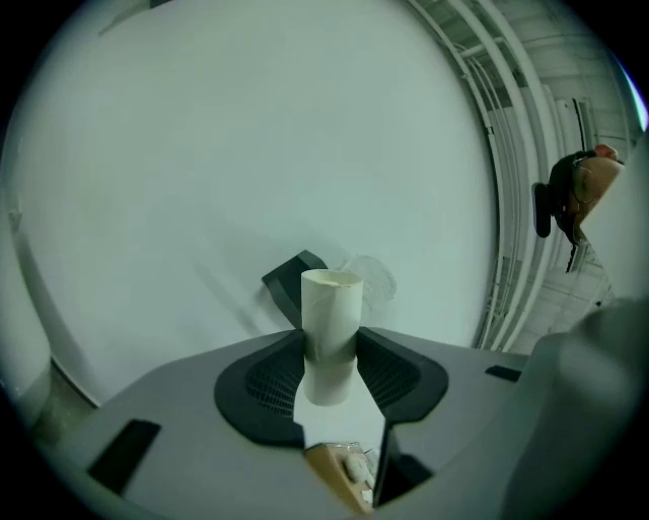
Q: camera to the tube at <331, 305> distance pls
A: around 8.2cm
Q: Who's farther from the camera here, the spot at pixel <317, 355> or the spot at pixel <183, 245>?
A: the spot at pixel <183, 245>
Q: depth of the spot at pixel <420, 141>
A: around 33.9cm
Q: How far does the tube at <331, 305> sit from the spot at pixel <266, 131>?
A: around 28.5cm
